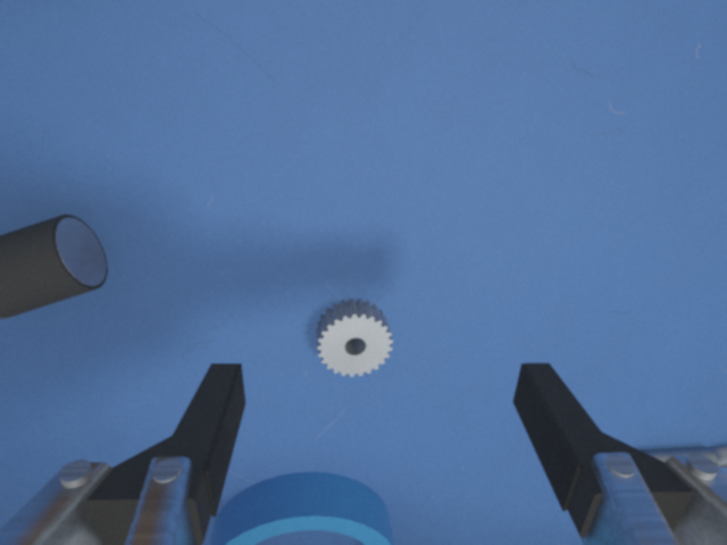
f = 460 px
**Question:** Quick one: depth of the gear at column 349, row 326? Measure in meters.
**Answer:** 0.178 meters

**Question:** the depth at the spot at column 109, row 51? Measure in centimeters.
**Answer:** 13.9 centimeters

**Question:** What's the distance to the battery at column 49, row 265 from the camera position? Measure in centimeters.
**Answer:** 14.0 centimeters

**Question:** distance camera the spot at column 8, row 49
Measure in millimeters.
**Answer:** 135 millimeters

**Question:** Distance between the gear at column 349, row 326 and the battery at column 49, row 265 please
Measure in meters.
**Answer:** 0.100 meters

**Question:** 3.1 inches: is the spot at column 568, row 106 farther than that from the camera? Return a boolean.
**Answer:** true

